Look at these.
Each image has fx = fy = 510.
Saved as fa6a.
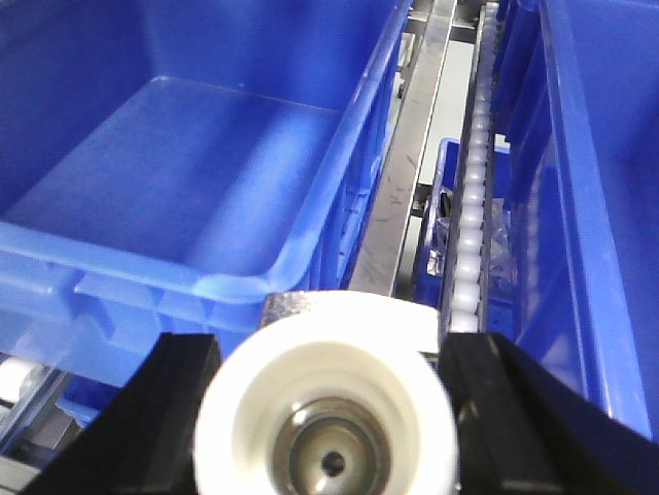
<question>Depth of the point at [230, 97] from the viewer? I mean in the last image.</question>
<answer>The distance from the camera to the point at [230, 97] is 63.0 centimeters.</answer>
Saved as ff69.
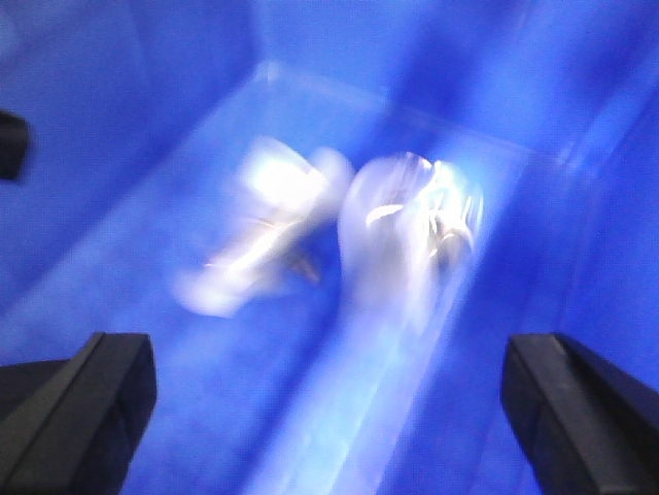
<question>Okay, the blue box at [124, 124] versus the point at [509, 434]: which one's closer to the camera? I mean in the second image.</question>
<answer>When the blue box at [124, 124] and the point at [509, 434] are compared by distance to the camera, the closer is the point at [509, 434].</answer>
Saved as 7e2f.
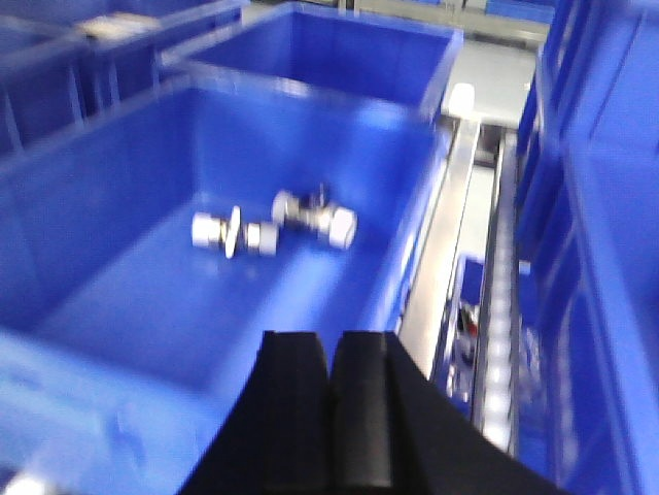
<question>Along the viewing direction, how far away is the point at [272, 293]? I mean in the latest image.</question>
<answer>The camera sees the point at [272, 293] at a depth of 51.9 centimeters.</answer>
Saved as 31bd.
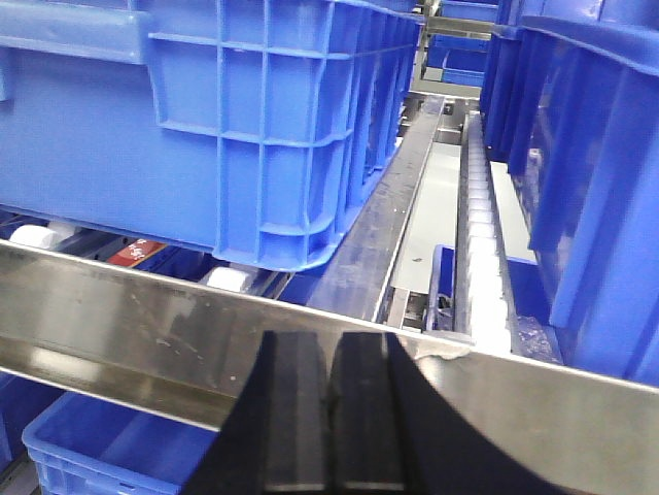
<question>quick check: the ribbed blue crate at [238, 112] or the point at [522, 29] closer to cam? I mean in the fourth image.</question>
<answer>Checking the ribbed blue crate at [238, 112] against the point at [522, 29], the one with less depth is the ribbed blue crate at [238, 112].</answer>
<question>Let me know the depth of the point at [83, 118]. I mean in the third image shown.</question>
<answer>From the lens, the point at [83, 118] is about 63.7 centimeters away.</answer>
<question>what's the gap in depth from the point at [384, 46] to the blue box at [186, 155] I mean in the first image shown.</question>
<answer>Behind the point at [384, 46], at a greater camera distance, sits the blue box at [186, 155], by 13.2 centimeters.</answer>
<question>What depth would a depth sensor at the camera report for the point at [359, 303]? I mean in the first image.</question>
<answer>The z-distance from the camera to the point at [359, 303] is 19.7 centimeters.</answer>
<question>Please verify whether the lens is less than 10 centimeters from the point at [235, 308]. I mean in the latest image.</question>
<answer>No.</answer>
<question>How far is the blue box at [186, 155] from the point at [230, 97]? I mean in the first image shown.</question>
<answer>The distance from the blue box at [186, 155] to the point at [230, 97] is 11.8 centimeters.</answer>
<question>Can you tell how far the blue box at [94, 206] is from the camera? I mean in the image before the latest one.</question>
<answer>The blue box at [94, 206] lies at roughly 48.5 centimeters from the camera.</answer>
